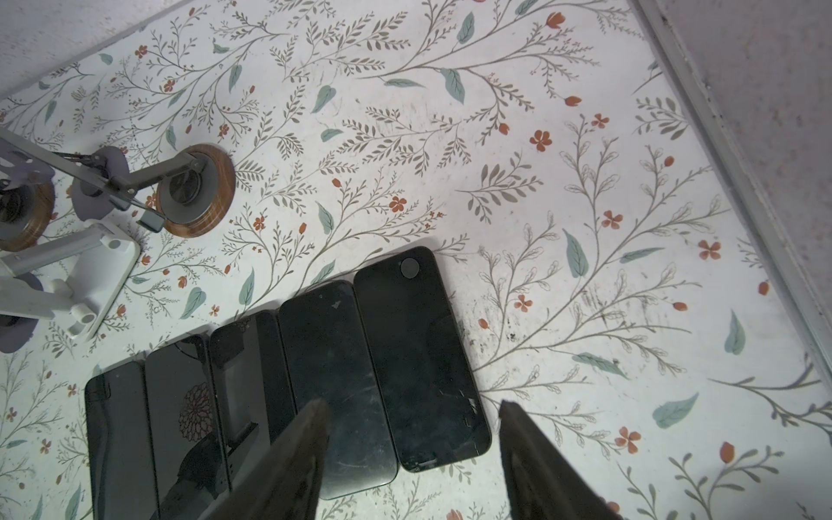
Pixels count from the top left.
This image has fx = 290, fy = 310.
Tracing a straight line with your finger from the phone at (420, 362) toward the wooden disc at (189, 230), do you move left or right?
Options: left | right
Answer: left
To slide the phone toward the wooden disc, which way do I push it, right or left, from the camera's view?
Options: right | left
Answer: left
